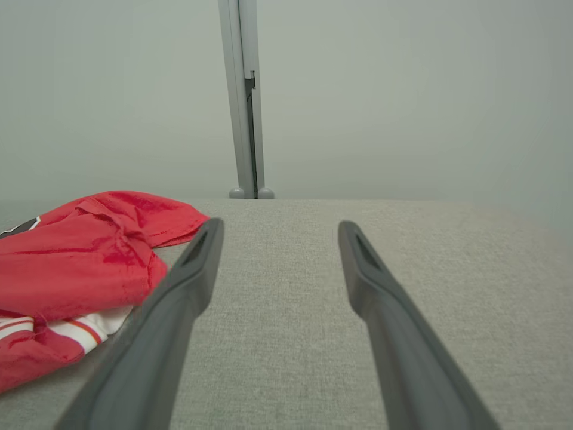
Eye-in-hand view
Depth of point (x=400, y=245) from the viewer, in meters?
around 0.302 meters

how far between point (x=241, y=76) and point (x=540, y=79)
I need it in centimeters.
around 57.1 centimeters

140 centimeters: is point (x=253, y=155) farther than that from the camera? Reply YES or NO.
NO

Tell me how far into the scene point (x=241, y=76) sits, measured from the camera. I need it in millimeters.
around 578 millimeters

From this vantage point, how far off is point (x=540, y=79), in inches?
around 21.0 inches

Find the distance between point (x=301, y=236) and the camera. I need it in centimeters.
around 31.5 centimeters

